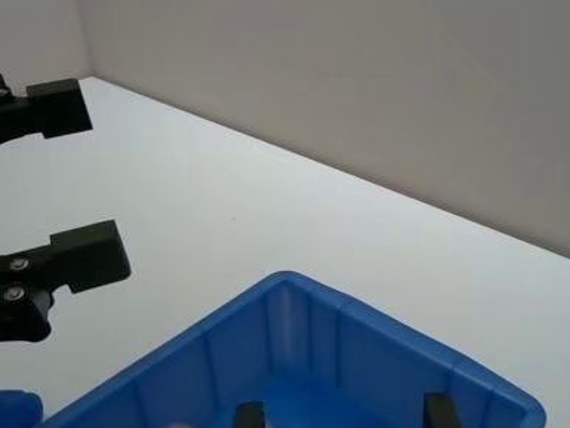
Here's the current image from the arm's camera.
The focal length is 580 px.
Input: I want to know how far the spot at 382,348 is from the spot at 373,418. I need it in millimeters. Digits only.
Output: 55
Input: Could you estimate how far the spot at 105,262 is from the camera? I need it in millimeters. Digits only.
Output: 165
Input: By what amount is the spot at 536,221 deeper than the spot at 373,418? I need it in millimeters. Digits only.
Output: 173
